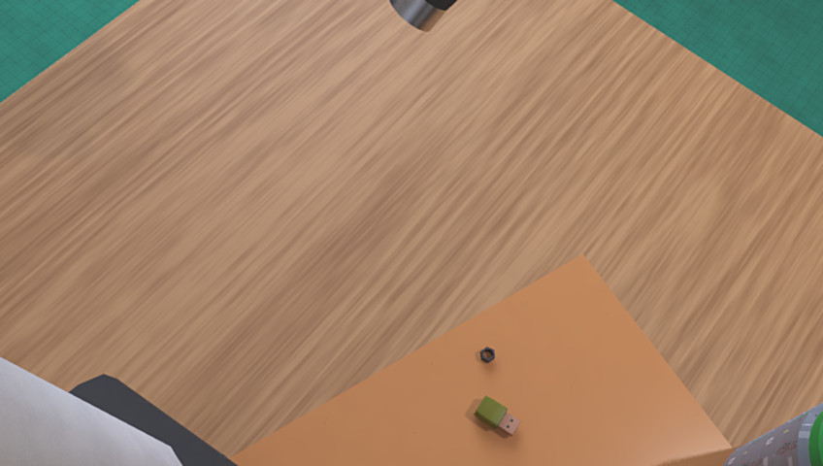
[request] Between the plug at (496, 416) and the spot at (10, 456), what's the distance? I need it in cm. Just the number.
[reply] 43.9
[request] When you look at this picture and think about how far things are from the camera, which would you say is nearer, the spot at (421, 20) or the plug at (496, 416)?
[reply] spot at (421, 20)
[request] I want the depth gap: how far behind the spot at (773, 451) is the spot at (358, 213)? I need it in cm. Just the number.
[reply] 13.8
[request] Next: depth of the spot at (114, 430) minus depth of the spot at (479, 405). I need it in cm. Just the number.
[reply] -30.1
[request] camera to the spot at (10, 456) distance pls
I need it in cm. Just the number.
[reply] 20.6
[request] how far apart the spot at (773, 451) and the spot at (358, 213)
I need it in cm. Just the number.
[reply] 33.6
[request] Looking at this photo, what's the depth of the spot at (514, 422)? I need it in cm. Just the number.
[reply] 61.2
